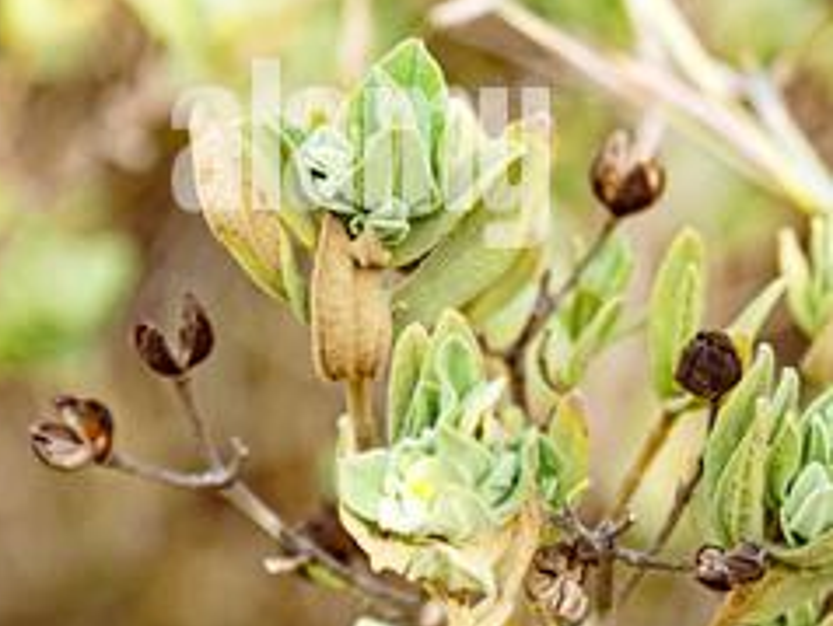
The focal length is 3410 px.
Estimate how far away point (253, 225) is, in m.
0.355
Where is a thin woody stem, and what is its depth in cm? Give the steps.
Pixel: (267, 526)
Endpoints: (117, 452), (414, 610)
Span in pixels = sqrt((414 - 117)^2 + (610 - 452)^2) = 336 px
Actual span ≈ 3.7 cm
Distance = focal length * actual span / span in pixels = 3410 * 3.7 / 336 = 37.6 cm
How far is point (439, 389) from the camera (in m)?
0.349
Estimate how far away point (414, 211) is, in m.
0.353
